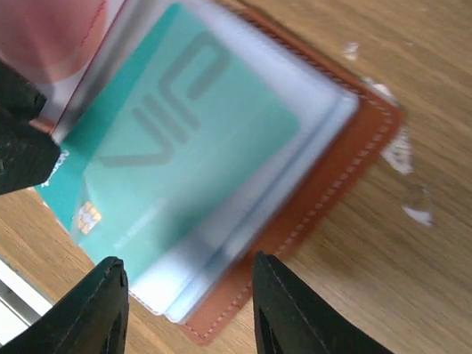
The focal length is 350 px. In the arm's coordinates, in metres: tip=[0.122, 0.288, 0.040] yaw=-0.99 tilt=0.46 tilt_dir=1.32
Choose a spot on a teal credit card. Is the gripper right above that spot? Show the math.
Teal credit card: at (185, 123)
Going straight down, the gripper lands at: (208, 249)
Error right in the picture ≈ -0.007 m
Error up in the picture ≈ 0.042 m
Picture right, in the arm's axes = (cos(yaw), sin(yaw)) = (cos(-0.99), sin(-0.99)) = (0.549, -0.836)
Picture up, in the arm's axes = (-sin(yaw), cos(yaw)) = (0.836, 0.549)
Move = error right × picture right + error up × picture up = -0.007 × (0.549, -0.836) + 0.042 × (0.836, 0.549) = (0.031, 0.029) m
Goal = tip + move = (0.122, 0.288) + (0.031, 0.029) = (0.153, 0.317) m
Length of the move = √(0.031² + 0.029²) = 0.042 m
Lined up (within 0.02 m)? 0.042 ≥ 0.02, so no
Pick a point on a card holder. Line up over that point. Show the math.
Card holder: at (206, 293)
Going straight down, the gripper lands at: (208, 249)
Error right in the picture ≈ -0.002 m
Error up in the picture ≈ -0.017 m
Picture right, in the arm's axes = (cos(yaw), sin(yaw)) = (cos(-0.99), sin(-0.99)) = (0.549, -0.836)
Picture up, in the arm's axes = (-sin(yaw), cos(yaw)) = (0.836, 0.549)
Move = error right × picture right + error up × picture up = -0.002 × (0.549, -0.836) + (-0.017) × (0.836, 0.549) = (-0.015, -0.008) m
Goal = tip + move = (0.122, 0.288) + (-0.015, -0.008) = (0.107, 0.280) m
Length of the move = √((-0.015)² + (-0.008)²) = 0.017 m
Lined up to begin with (within 0.02 m)? 0.017 < 0.02, so yes
